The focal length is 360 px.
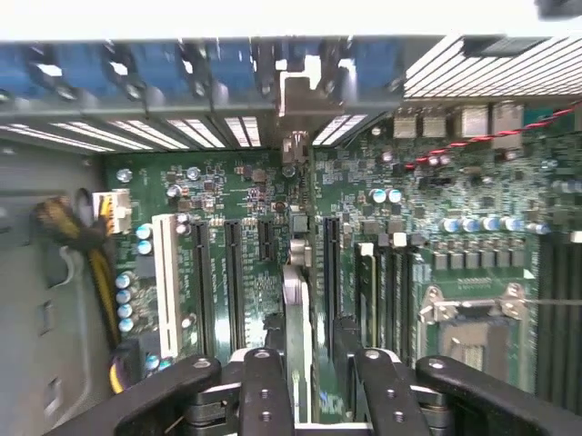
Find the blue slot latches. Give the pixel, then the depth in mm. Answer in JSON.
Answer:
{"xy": [119, 69], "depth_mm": 106}

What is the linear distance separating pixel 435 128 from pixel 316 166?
7.4 cm

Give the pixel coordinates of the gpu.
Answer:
(296, 300)

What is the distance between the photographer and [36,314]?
0.521 ft

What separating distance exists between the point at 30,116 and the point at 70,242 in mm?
62

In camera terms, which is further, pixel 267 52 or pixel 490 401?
pixel 267 52

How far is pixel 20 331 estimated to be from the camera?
14.8 centimetres

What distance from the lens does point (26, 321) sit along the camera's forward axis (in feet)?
0.501

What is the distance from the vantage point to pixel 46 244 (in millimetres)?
167

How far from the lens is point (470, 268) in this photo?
0.231 metres

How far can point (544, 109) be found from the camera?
0.715ft

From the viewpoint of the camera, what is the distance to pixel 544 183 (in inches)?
9.17

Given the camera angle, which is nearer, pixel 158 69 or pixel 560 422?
pixel 560 422

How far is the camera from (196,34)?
0.235 feet

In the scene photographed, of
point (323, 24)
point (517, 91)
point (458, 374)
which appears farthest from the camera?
point (517, 91)

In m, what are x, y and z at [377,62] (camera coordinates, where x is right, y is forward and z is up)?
(0.025, 0.102, 0.046)

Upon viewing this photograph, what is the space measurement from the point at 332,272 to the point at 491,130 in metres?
0.123

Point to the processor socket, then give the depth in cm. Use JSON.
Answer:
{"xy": [477, 323], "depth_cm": 23.7}

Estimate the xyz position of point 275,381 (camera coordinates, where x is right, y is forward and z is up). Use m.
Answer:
(-0.004, 0.092, -0.041)

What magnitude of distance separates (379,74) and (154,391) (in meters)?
0.105
